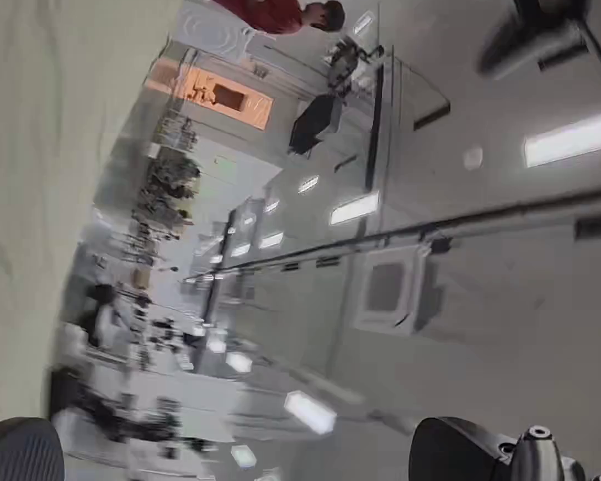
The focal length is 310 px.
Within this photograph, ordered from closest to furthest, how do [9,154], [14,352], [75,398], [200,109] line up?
[9,154], [14,352], [75,398], [200,109]

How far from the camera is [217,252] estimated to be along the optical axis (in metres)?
8.456

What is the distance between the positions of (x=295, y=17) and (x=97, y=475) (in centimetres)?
415.8

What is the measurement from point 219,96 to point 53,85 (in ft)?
26.000

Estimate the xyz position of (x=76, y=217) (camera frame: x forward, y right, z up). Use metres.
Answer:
(0.711, -0.605, 0.080)

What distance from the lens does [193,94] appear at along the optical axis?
22.783ft

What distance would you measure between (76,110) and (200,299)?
7.971m

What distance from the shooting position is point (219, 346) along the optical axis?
7766mm

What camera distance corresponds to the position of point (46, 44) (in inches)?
9.77

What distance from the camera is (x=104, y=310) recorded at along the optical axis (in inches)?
127.51

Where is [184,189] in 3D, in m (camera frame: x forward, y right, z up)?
(6.856, -2.641, 1.220)

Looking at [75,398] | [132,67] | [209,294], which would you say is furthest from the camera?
[209,294]

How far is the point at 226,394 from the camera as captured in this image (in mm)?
5903

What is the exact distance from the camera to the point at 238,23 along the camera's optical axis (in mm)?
2250

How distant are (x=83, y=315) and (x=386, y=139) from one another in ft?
18.948

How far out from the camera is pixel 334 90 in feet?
25.574

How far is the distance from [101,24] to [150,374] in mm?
6197

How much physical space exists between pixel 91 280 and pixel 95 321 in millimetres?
621

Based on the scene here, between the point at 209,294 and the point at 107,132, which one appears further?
the point at 209,294

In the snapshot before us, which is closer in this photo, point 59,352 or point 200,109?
point 59,352

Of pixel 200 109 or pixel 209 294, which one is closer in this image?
pixel 200 109

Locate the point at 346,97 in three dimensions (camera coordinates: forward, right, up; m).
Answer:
(7.429, 1.267, 3.564)

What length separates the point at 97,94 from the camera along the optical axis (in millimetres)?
526
